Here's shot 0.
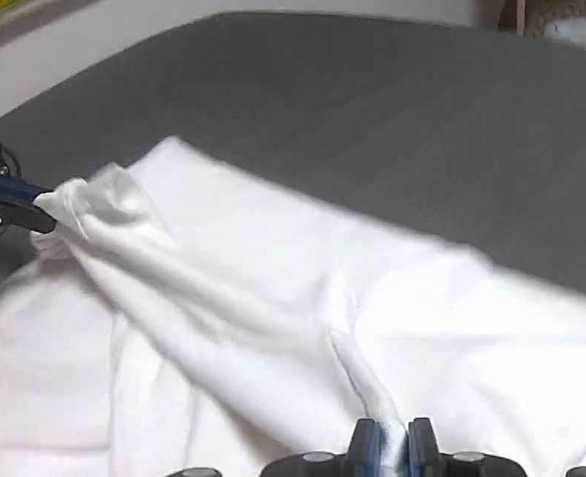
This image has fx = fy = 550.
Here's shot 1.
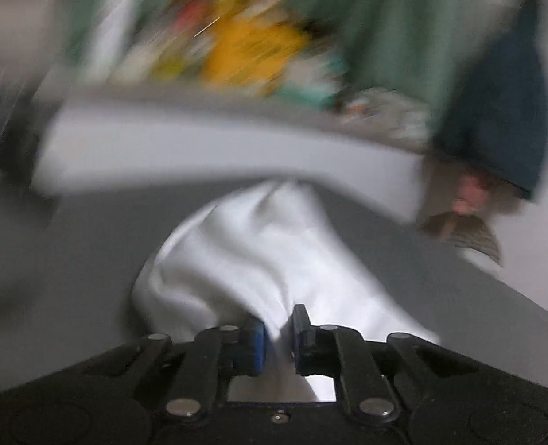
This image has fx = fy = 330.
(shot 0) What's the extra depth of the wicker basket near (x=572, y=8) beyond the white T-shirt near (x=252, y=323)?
Around 117.5 cm deeper.
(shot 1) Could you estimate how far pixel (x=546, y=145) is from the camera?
93.3 cm, roughly.
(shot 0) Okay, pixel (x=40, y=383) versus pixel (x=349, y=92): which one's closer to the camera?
That would be pixel (x=40, y=383).
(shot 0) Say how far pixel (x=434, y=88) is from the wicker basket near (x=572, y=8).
It comes to 131.3 cm.
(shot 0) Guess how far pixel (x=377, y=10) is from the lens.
Its depth is about 126.0 cm.
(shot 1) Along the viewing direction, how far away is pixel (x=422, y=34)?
It's 105.5 cm away.
